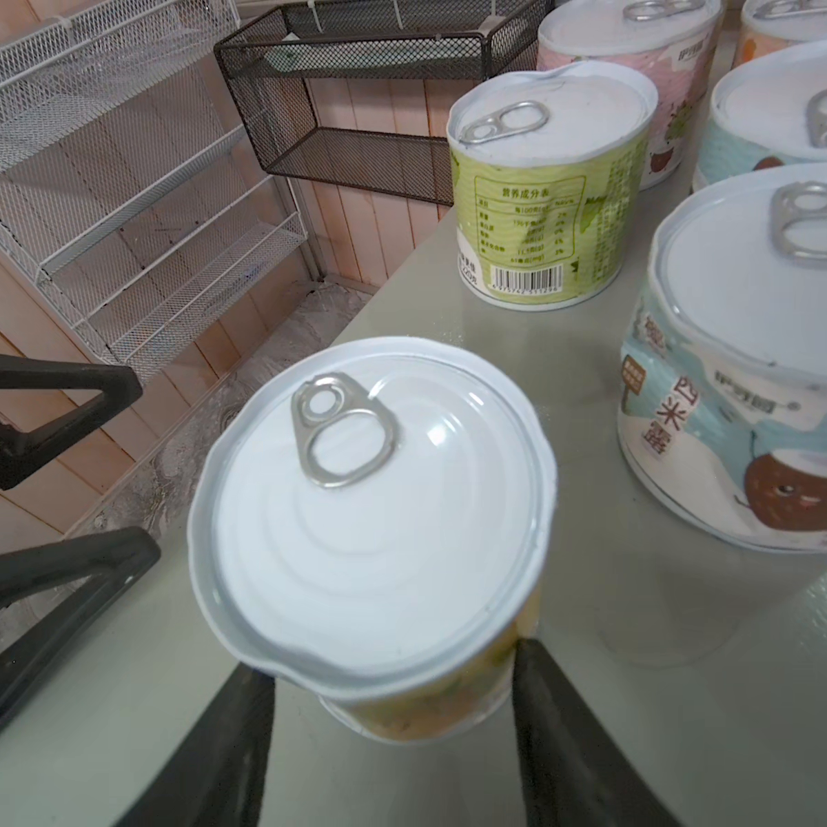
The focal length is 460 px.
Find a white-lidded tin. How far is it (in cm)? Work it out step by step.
Location: (373, 504)
Endpoints: (319, 696), (437, 342)
Apparent span = sqrt((437 - 319)**2 + (696 - 342)**2) = 373 px
Physical span ~ 7.1 cm
Depth = focal length * physical span / apparent span = 460 * 7.1 / 373 = 8.8 cm
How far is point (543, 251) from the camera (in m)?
0.180
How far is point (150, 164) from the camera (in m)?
0.627
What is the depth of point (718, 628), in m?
0.118
